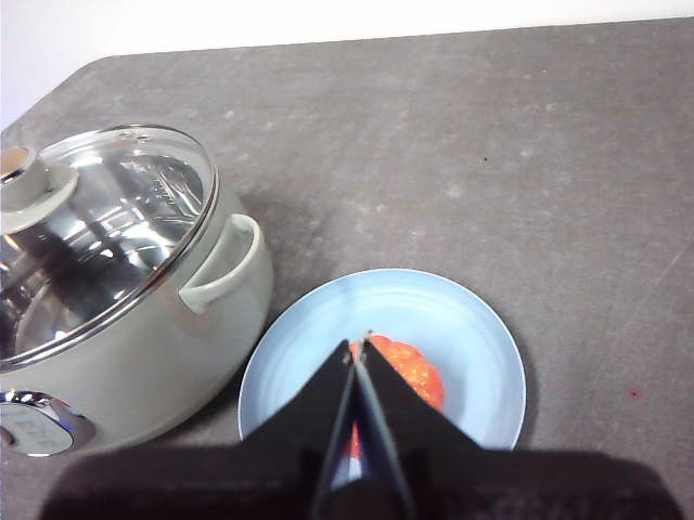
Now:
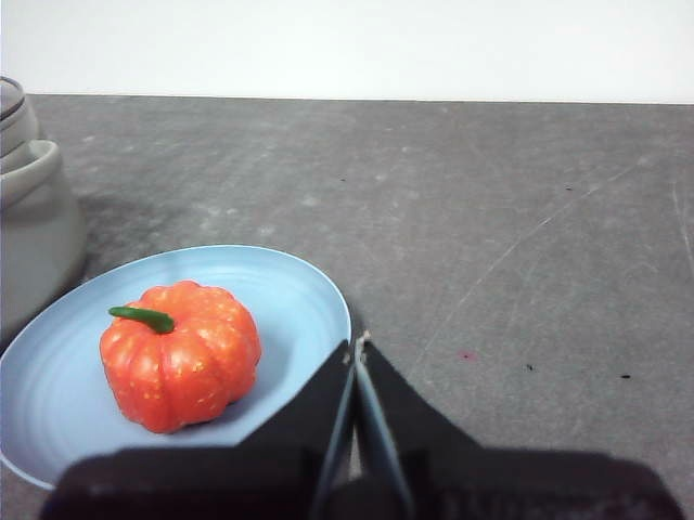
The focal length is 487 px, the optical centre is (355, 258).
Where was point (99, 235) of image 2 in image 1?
[270, 241]
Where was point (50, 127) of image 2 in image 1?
[191, 100]
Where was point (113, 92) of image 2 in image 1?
[234, 44]
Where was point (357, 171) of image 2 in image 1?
[499, 145]
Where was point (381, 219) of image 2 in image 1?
[532, 214]
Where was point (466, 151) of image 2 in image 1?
[622, 106]
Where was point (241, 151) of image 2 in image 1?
[375, 122]
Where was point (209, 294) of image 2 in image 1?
[402, 355]
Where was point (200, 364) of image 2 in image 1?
hidden
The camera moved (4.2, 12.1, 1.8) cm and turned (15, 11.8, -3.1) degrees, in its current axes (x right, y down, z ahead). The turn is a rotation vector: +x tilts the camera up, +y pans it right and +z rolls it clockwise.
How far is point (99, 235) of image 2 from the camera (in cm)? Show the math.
Same point in image 1: (270, 241)
Lens distortion: small
Corrected for the turn = (270, 241) rotated by (-15, -11.8, 3.1) degrees = (155, 366)
Shift in y = 366 − 235 = 131 px
Pixels from centre = 366 − 258 = 108 px
Depth = (focal length × move down − pixels from centre × move ahead) / shift = (487 × 12.1 − 108 × 1.8) / 131 = (5892.7 − 194.4) / 131 = 5698.3 / 131 = 43.5 cm
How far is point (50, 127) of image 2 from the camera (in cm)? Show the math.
Same point in image 1: (191, 100)
Lens distortion: small
Corrected for the turn = (191, 100) rotated by (-15, -11.8, 3.1) degrees = (88, 213)
Shift in y = 213 − 127 = 86 px
Pixels from centre = 213 − 258 = -45 px
Depth = (focal length × move down − pixels from centre × move ahead) / shift = (487 × 12.1 − (-45) × 1.8) / 86 = (5892.7 − (-81)) / 86 = 5973.7 / 86 = 69.5 cm
